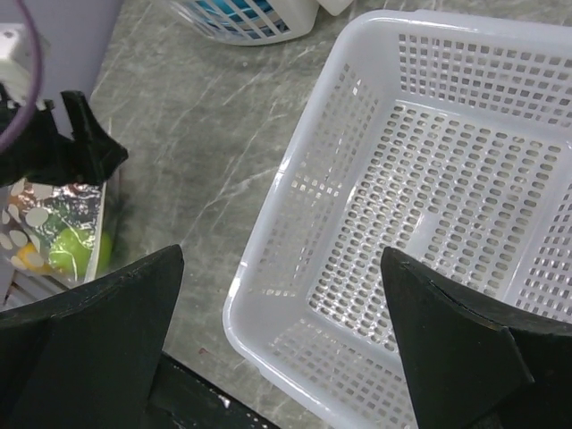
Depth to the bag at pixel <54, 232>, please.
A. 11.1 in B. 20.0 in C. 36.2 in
B
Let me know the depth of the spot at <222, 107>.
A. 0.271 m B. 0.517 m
B
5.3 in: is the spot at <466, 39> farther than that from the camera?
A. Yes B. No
A
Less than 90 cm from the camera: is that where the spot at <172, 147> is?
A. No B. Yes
B
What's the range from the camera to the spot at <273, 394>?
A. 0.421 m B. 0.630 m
A
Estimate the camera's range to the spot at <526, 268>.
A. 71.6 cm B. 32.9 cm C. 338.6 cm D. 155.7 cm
B
